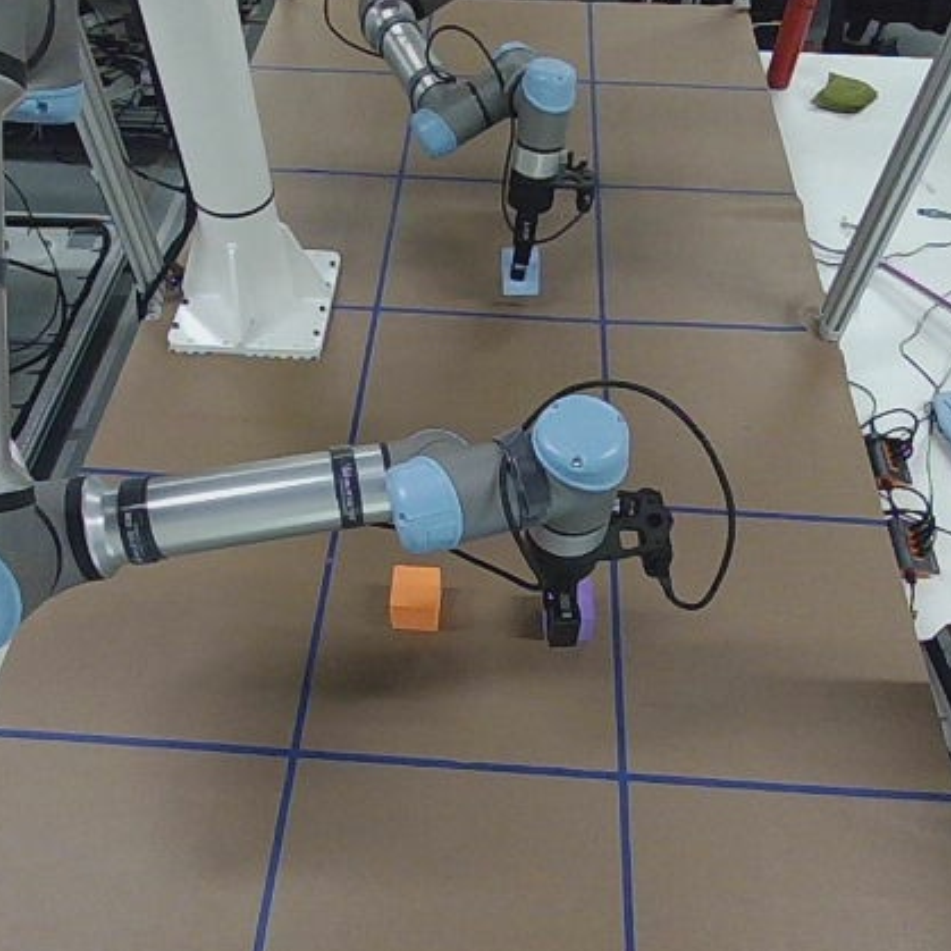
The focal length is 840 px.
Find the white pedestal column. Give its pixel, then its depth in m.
(248, 284), 1.364 m
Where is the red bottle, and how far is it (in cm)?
(793, 35), 198.6 cm
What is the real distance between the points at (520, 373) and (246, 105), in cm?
56.7
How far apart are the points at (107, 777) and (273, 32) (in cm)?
182.6
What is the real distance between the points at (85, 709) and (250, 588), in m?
0.25
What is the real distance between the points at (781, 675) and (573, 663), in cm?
27.0
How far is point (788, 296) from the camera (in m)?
1.50
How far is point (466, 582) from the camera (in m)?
1.16
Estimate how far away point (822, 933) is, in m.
0.91
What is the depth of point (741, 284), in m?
1.52
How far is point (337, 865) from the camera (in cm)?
94.8
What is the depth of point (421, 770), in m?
1.01
